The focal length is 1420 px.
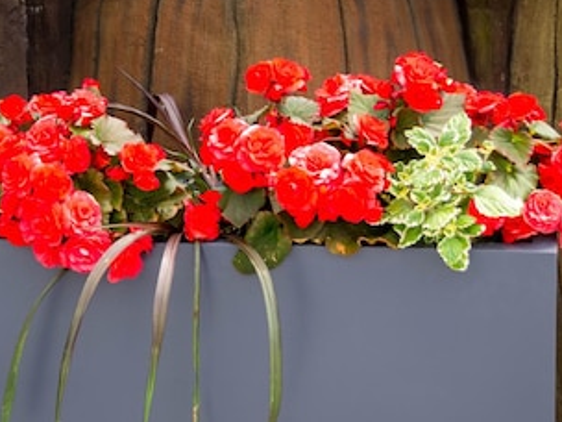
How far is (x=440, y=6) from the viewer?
2.79 m

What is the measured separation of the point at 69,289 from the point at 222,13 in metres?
0.84

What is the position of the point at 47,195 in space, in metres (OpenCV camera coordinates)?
(-0.31, -0.02, 1.90)

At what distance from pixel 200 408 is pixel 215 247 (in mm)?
231

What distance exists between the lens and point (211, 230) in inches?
76.2

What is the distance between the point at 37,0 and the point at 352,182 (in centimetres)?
130

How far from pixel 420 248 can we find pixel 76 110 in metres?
0.55

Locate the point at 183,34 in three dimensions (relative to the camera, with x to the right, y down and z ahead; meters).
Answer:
(-0.18, -0.33, 2.65)

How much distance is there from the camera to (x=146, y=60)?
2694 mm

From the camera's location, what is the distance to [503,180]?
6.51 ft

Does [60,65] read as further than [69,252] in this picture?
Yes

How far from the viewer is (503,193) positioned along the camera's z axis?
1.91 metres

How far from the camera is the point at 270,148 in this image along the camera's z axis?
1.90m

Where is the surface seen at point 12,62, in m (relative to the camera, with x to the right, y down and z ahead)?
(-0.56, -0.31, 2.93)

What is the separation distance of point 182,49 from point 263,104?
19cm

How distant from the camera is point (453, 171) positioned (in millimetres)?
1909

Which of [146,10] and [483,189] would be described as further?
[146,10]

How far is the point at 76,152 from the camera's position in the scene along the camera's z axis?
6.46 ft

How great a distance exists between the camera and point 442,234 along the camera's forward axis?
6.14ft

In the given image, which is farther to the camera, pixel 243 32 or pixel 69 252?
pixel 243 32

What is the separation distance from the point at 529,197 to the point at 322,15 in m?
0.83
